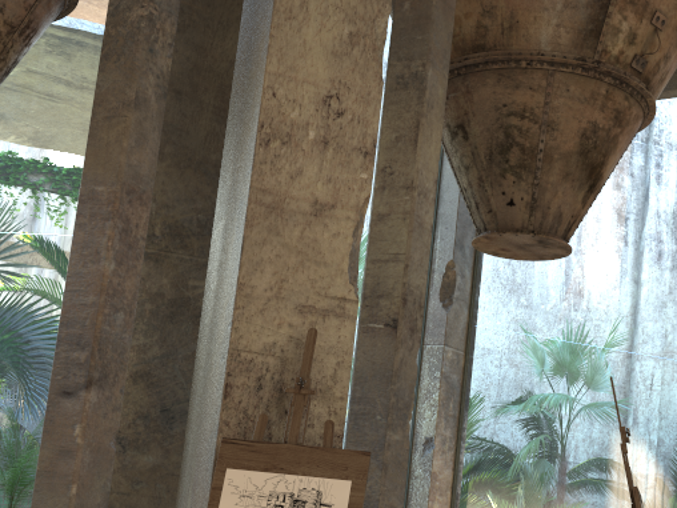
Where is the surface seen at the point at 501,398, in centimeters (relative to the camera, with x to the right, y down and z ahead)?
(723, 637, 5123)

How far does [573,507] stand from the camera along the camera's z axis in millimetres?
47449

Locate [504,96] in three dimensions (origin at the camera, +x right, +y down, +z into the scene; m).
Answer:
(1.29, -1.21, 9.14)

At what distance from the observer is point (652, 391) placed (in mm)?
53910

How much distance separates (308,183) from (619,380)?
1854 inches

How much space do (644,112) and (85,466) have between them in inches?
213

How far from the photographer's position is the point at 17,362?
38.9m

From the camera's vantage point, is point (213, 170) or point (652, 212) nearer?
point (213, 170)

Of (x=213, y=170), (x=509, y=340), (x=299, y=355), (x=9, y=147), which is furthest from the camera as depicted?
(x=9, y=147)

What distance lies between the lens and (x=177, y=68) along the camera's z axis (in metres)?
9.63

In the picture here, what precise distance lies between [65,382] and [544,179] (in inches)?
163

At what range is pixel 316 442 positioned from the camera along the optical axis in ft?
18.7

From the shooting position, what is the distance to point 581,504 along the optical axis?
4621 cm

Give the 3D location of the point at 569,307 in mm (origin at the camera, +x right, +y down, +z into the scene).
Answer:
(10558, 2434, 52998)

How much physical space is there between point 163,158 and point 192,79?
71cm

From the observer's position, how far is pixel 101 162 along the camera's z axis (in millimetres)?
7263

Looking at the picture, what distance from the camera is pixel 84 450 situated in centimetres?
679

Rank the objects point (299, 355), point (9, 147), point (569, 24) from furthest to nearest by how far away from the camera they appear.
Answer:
point (9, 147)
point (569, 24)
point (299, 355)

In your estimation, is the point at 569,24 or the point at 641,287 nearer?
the point at 569,24

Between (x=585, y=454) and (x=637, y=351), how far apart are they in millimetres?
5291

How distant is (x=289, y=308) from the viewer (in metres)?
5.81

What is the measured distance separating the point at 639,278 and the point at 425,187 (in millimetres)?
49085

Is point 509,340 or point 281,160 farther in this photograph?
point 509,340
